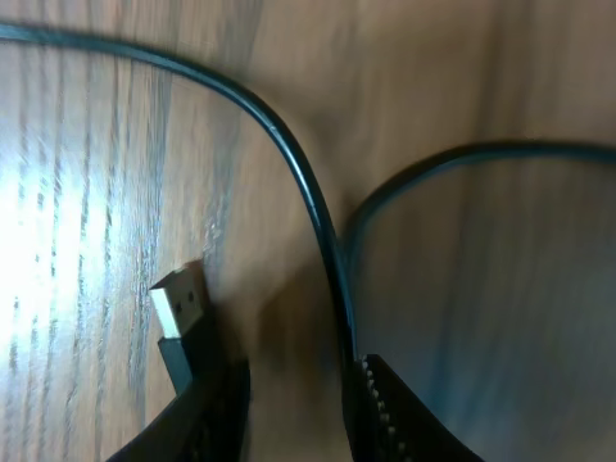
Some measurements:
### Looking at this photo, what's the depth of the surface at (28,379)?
4.0 inches

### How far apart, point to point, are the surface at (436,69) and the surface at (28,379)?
5.2 inches

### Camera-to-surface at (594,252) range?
5.2 inches

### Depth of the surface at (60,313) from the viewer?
4.0 inches

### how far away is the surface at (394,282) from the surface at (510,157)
1.9 inches

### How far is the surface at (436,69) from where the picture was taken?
4.4 inches

